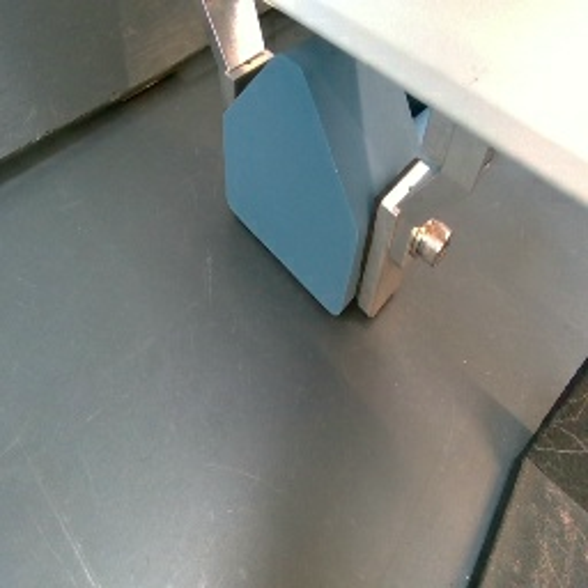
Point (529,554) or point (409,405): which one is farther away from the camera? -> Point (409,405).
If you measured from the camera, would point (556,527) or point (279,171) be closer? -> Point (556,527).
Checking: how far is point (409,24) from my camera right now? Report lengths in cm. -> About 6.9 cm.
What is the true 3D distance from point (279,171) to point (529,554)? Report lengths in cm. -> About 11.5 cm.
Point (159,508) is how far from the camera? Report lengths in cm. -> About 10.3 cm.
